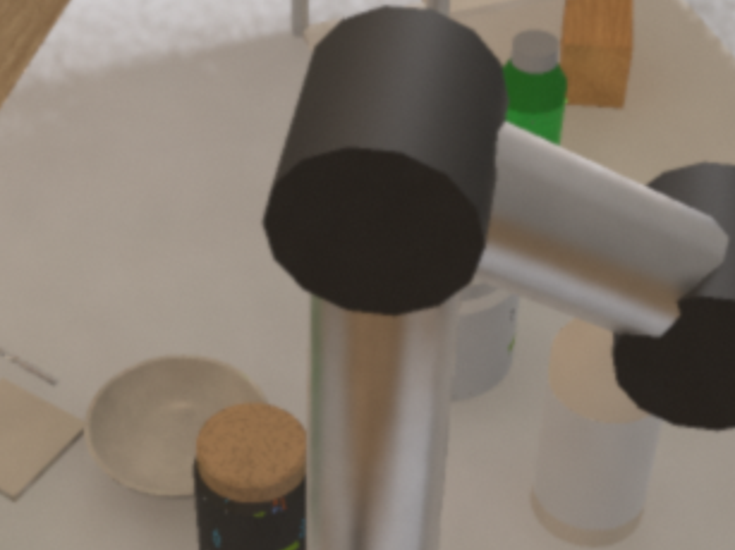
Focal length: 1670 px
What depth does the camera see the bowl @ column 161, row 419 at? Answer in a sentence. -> I'd estimate 97.9 centimeters.
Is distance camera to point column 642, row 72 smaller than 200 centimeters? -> yes
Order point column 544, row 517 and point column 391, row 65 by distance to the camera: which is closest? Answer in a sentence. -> Point column 391, row 65 is closest.
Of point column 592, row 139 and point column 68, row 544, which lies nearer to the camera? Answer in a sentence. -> Point column 68, row 544 sits closer.
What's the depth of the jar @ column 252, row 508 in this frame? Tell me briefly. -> Roughly 82.3 centimeters.
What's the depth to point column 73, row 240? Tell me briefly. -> Approximately 109.8 centimeters.
